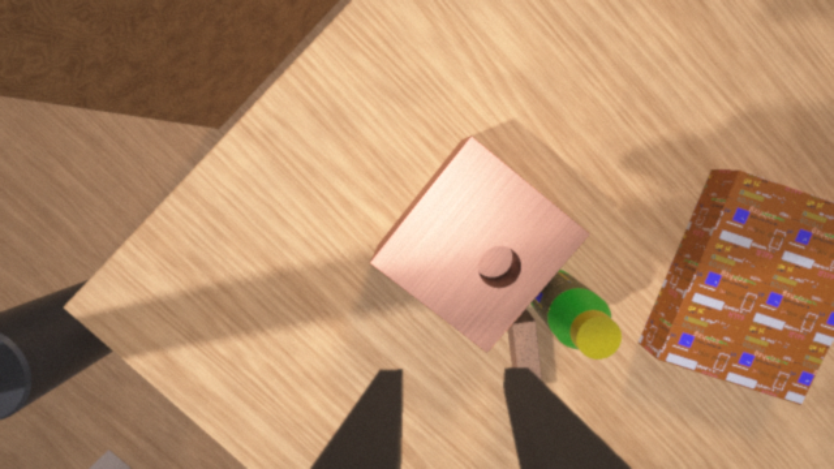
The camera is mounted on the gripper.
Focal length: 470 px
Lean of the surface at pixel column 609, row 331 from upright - 90°
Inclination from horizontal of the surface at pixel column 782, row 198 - 0°
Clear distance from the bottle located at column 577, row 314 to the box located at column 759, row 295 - 0.07 meters
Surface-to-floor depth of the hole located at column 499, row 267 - 0.03 meters
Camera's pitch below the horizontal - 81°
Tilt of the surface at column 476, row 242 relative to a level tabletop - 0°
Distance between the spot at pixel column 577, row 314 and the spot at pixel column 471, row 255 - 0.08 meters
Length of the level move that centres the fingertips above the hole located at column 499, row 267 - 0.05 meters
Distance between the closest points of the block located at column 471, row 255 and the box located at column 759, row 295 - 0.11 meters
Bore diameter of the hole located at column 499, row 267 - 0.03 meters
